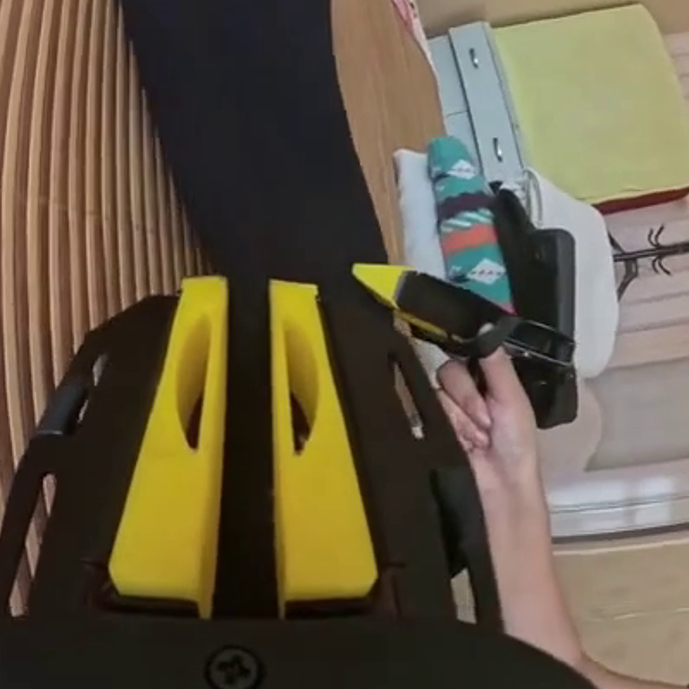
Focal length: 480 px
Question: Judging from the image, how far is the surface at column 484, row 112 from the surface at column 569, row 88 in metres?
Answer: Just about 0.61m.

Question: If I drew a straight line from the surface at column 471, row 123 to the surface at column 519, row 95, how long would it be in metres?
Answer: That's roughly 0.42m.

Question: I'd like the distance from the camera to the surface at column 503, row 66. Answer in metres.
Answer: 2.56m, roughly.

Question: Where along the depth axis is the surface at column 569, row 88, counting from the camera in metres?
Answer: Roughly 2.57m from the viewpoint.

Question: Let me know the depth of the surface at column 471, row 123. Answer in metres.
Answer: Depth: 2.59m.

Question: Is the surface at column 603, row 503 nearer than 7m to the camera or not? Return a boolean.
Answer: True

